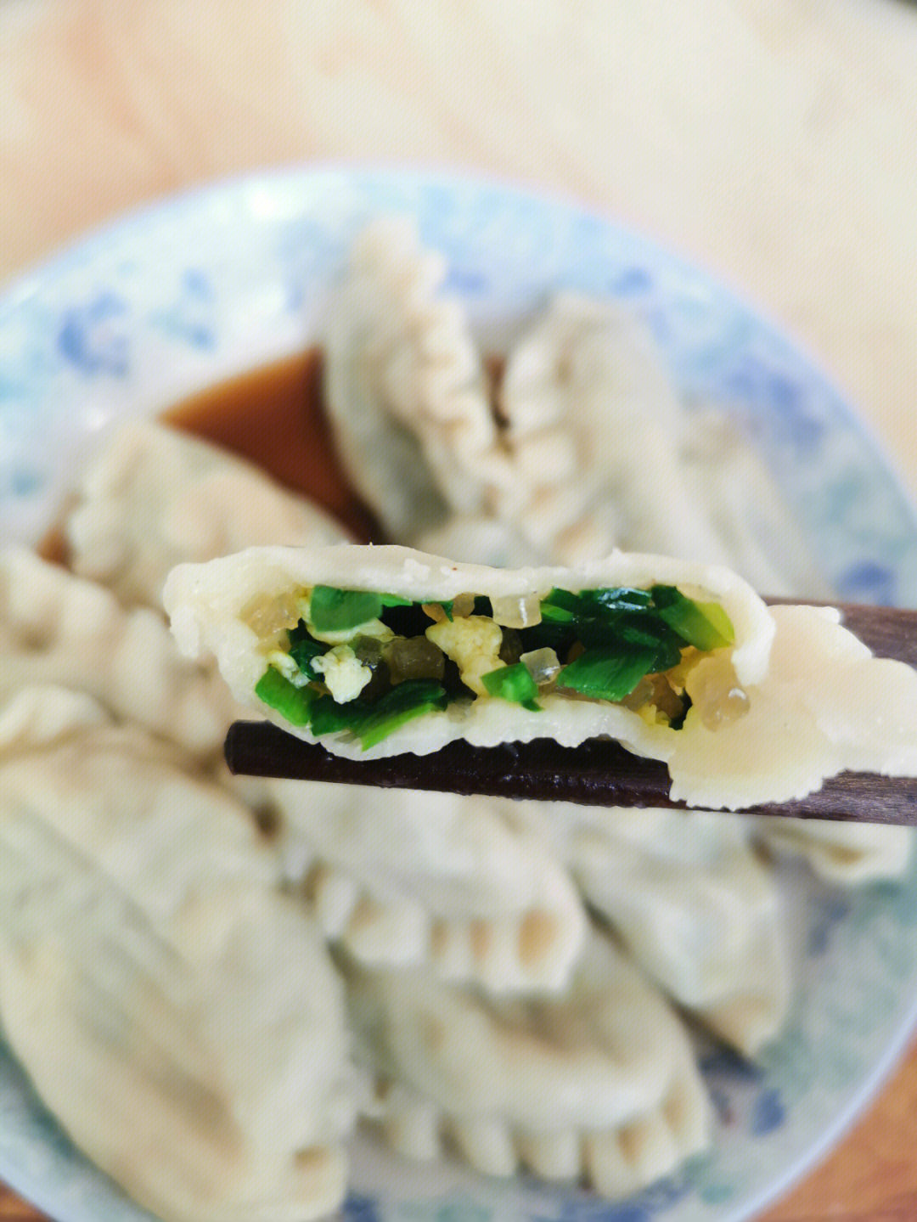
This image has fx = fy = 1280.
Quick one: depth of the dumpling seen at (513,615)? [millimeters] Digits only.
132
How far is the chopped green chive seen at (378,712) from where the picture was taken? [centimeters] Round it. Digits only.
13
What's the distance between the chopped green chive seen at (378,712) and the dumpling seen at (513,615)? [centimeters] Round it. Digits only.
2
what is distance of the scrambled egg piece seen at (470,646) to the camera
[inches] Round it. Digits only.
5
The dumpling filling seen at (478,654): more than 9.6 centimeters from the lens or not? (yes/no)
Yes
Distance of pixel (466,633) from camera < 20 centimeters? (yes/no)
Yes
